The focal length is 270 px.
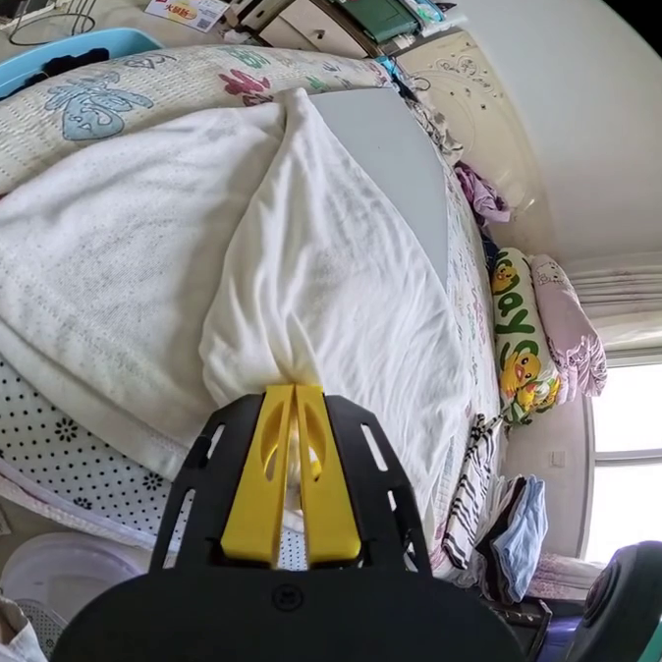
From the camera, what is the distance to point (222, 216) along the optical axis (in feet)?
0.623

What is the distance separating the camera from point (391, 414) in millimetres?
315

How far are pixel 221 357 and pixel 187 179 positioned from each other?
0.138 m

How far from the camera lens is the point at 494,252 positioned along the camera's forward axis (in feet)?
6.341

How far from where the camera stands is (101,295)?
11.6cm

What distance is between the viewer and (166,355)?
138 mm

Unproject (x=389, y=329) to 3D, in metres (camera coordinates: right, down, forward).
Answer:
(0.066, -0.003, 0.313)

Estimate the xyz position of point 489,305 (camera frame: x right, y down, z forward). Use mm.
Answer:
(965, -180, 1551)

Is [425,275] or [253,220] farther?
[425,275]

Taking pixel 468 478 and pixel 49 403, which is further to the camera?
pixel 468 478

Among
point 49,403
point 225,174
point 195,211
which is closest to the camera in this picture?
point 49,403

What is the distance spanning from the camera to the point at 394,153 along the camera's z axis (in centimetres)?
63.6

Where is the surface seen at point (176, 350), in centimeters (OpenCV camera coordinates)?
(-8.9, 0.9, 14.4)

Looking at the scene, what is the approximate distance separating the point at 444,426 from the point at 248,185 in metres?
0.425

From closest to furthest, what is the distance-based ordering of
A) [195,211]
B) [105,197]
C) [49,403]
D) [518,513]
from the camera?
[49,403] < [105,197] < [195,211] < [518,513]

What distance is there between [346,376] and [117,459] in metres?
0.195

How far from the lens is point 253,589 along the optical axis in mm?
37

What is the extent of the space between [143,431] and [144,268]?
96 millimetres

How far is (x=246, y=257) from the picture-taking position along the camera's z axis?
178 millimetres

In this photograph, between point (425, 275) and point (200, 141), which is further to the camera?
point (425, 275)

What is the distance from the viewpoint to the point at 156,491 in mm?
126

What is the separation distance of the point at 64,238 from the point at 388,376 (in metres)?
0.318
